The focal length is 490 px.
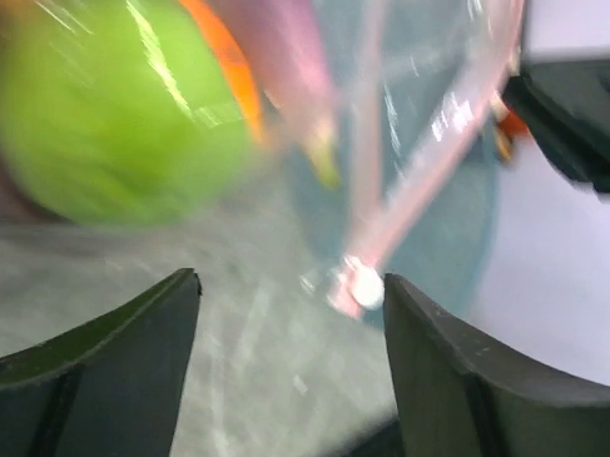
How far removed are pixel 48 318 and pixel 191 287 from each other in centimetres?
13.5

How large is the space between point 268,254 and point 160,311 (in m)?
0.243

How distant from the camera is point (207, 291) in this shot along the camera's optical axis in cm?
31.3

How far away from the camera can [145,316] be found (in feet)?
0.341

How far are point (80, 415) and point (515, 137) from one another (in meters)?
0.765

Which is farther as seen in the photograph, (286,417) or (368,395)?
(368,395)

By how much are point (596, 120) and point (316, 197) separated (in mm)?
213

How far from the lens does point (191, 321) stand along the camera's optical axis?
140 millimetres

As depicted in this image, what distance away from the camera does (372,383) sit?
0.505 meters

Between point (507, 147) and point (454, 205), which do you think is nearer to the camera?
point (454, 205)

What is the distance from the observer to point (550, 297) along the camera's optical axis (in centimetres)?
73.0

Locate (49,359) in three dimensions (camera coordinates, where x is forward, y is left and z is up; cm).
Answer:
(8.0, 4.1, -2.1)

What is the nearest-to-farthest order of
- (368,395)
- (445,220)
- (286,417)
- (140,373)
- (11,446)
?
(11,446) → (140,373) → (286,417) → (368,395) → (445,220)

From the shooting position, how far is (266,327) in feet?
1.186

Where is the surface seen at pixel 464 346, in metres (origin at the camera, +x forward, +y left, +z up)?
(0.090, -0.029, -0.022)

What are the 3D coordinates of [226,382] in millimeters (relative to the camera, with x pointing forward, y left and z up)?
(336, 54, -105)

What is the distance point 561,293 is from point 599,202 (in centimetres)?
14.3

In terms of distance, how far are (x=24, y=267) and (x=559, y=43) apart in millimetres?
756

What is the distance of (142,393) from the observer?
0.329ft

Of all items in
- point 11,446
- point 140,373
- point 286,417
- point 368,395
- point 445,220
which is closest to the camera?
point 11,446

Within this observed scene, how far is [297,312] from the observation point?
390 mm

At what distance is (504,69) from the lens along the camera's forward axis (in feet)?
0.781

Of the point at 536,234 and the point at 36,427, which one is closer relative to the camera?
the point at 36,427
